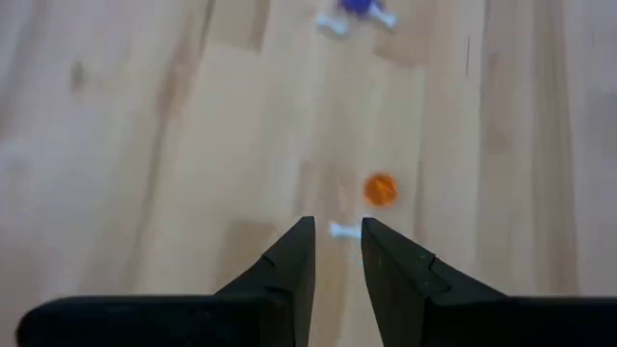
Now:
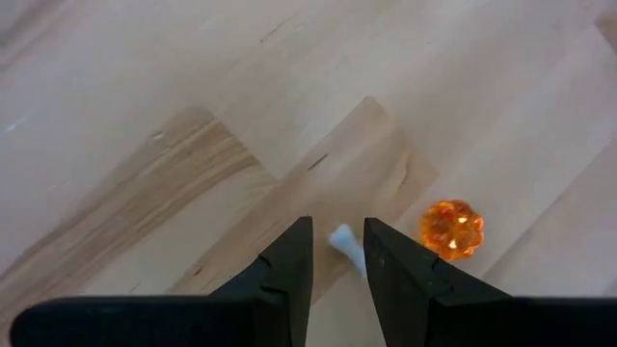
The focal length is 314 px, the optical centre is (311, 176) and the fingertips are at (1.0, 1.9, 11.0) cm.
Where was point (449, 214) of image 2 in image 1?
[374, 183]
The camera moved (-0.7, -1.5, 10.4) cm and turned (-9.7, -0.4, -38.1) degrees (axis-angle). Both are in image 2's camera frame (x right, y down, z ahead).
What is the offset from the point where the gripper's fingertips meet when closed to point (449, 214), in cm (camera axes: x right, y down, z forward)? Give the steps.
Match in image 1: (374, 183)
Lens distortion: small
Corrected for the turn = (374, 183) rotated by (9.7, 0.4, 38.1) degrees = (375, 172)
Parallax in x = 375 - 449 = -74 px
Pixels from centre = 375 - 311 = 64 px
Depth = (focal length * move right - pixels from centre * move ahead) / parallax = (314 * (-0.7) - 64 * 10.4) / (-74) = (-219.8 - 665.6) / (-74) = -885.4 / (-74) = 12.0 cm
Right of the camera = (x - centre x) * depth / focal length = (449 - 311) * 12.0 / 314 = 5.3 cm
Down from the camera = (y - centre y) * depth / focal length = (214 - 176) * 12.0 / 314 = 1.5 cm
From the fingertips = (right, down, depth) - fingertips = (5.3, 1.5, 12.0) - (1.0, 1.9, 11.0) = (4.3, -0.4, 1.0) cm
Between the fingers? maybe
